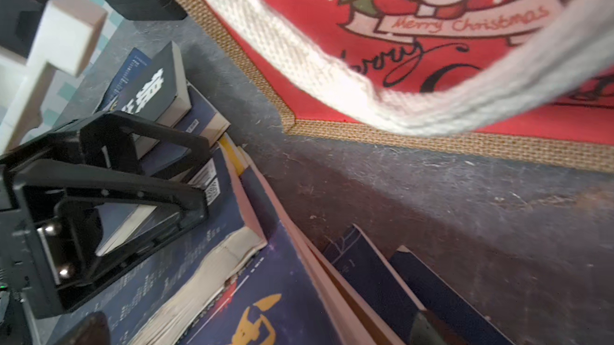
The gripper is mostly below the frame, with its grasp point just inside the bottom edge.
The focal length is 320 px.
> Which horizontal and vertical shift centers the end effector on the dark blue book at pixel (136, 62)? In mm, please. Reply in plain English.
Just 182 mm to the left and 2 mm up.
